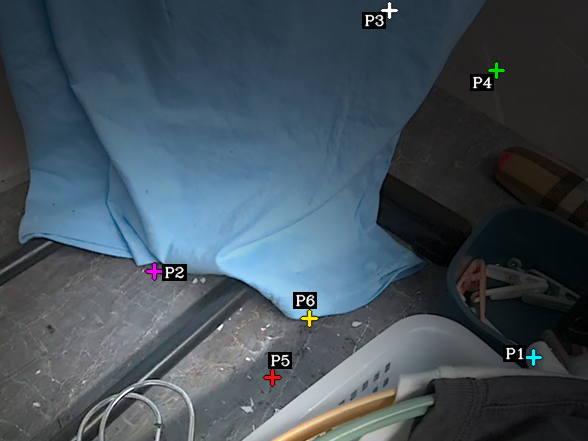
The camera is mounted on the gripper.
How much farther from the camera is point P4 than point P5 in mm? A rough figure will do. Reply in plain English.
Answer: Roughly 375 millimeters farther from the camera.
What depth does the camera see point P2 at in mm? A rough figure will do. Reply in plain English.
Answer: Estimated at 464 millimeters.
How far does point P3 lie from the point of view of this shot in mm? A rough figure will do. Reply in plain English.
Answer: That's 400 millimeters.
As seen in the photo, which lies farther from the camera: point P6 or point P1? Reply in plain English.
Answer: I think point P6.
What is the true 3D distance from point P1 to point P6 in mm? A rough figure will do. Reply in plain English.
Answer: About 184 millimeters apart.
